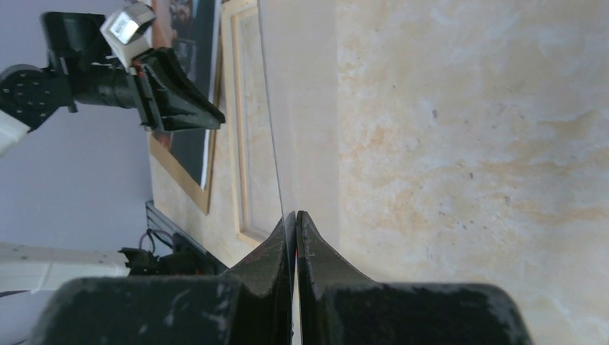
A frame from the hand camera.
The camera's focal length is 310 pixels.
Depth of point (575, 208) from the viewer?
[A] 5 centimeters
[B] 19 centimeters
[C] 8 centimeters
[D] 13 centimeters
[B] 19 centimeters
Depth of point (216, 93) from the viewer?
[A] 24 centimeters
[B] 12 centimeters
[C] 6 centimeters
[D] 49 centimeters
[D] 49 centimeters
Depth of point (273, 246) from the viewer?
[A] 36 centimeters
[B] 19 centimeters
[C] 10 centimeters
[C] 10 centimeters
